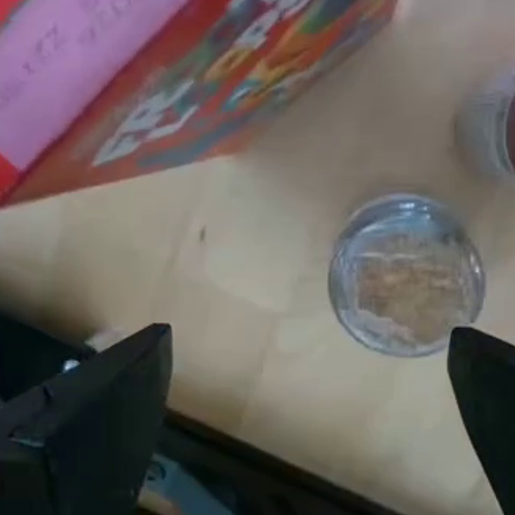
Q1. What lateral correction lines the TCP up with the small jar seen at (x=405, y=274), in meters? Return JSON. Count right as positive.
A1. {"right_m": 0.025}

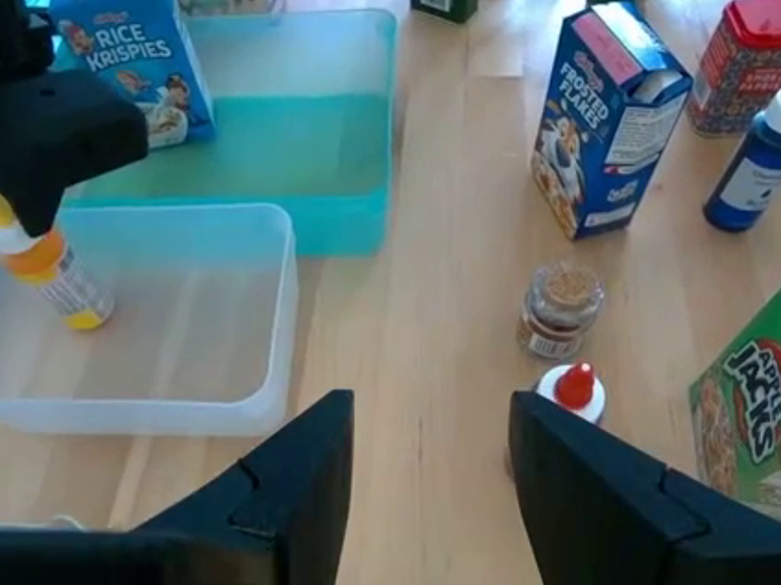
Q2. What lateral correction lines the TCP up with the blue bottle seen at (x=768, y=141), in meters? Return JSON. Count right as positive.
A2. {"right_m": 0.214}

